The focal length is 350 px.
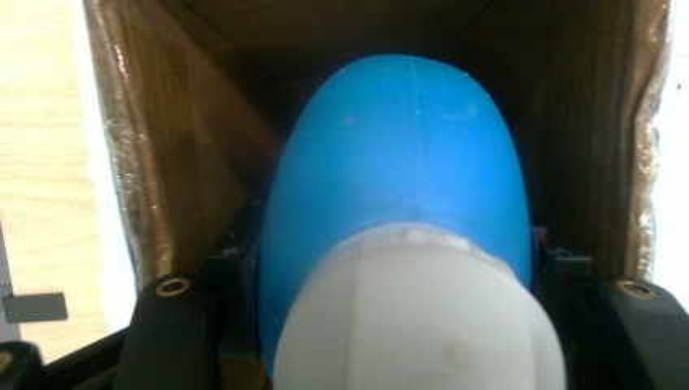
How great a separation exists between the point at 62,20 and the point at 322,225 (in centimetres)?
27.5

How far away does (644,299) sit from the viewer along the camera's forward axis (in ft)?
0.21

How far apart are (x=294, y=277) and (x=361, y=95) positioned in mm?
42

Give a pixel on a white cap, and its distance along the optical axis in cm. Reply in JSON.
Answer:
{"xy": [418, 317], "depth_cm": 5.1}

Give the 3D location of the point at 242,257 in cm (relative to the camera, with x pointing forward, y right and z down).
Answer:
(7.3, -2.1, 1.3)

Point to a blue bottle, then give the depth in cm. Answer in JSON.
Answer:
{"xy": [398, 153], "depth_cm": 7.3}

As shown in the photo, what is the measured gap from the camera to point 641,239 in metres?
0.07

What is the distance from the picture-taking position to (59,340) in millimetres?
267

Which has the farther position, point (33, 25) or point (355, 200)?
point (33, 25)

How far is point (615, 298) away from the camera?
0.211 feet

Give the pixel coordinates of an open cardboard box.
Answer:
(187, 122)

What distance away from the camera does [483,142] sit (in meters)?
0.08

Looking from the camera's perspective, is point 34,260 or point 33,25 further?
point 34,260

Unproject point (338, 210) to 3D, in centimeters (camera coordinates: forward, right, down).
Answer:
(7.1, -0.1, 0.3)

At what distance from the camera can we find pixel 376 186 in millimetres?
71

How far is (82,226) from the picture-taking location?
25.3cm

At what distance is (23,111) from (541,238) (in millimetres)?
321

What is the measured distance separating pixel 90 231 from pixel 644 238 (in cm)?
30.6

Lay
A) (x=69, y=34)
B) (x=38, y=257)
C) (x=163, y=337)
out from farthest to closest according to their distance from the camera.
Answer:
(x=38, y=257)
(x=69, y=34)
(x=163, y=337)

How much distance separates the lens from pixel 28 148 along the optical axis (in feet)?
0.81
